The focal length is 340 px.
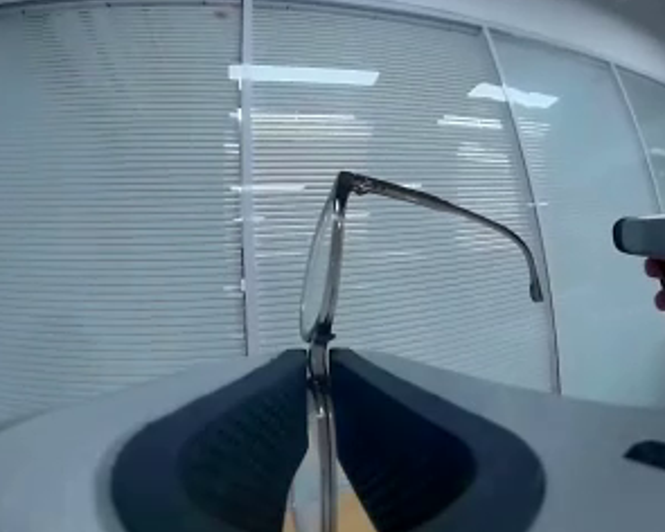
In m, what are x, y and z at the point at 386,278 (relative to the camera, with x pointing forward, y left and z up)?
(1.042, -0.164, -0.040)

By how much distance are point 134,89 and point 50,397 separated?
95.7 centimetres

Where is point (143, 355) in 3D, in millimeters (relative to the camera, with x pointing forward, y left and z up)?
(857, 501, -258)

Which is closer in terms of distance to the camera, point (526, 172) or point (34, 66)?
point (34, 66)

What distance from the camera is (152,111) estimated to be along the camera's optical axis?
890mm

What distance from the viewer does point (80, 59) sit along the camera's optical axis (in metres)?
0.82

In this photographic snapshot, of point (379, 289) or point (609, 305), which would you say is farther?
point (609, 305)

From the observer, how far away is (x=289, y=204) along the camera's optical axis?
983 mm

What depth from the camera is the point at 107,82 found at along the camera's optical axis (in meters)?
0.85

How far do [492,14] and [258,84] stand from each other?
123.8cm

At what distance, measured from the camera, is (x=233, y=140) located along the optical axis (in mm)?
954

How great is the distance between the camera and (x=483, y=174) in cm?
116.7

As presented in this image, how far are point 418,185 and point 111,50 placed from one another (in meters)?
1.15

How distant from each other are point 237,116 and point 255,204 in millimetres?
294

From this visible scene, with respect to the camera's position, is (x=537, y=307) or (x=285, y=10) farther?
(x=537, y=307)

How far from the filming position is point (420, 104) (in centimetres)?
112.6

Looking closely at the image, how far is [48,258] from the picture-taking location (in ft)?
2.60

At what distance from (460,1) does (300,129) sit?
1.09 metres

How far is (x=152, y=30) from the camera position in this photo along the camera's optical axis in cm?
89.5

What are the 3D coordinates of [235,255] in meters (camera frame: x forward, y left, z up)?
(0.938, 0.271, 0.023)

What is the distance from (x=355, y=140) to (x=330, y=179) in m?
0.16
